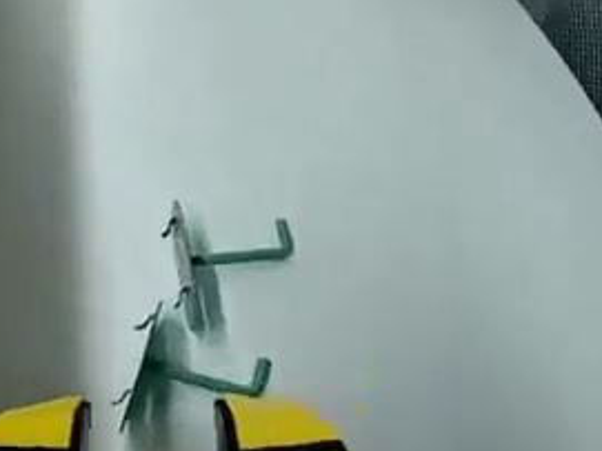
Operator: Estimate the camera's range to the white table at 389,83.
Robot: Approximately 0.210 m
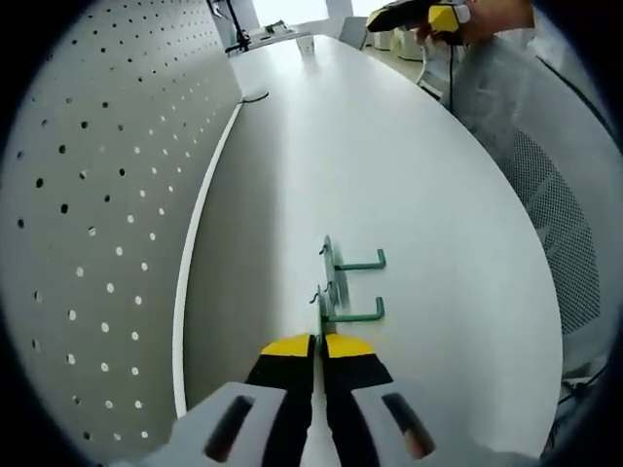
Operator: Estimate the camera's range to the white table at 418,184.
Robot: Approximately 0.168 m
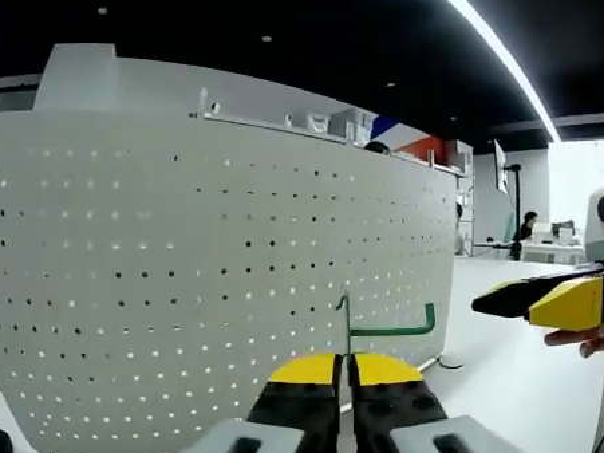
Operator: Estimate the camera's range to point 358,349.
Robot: Approximately 0.360 m
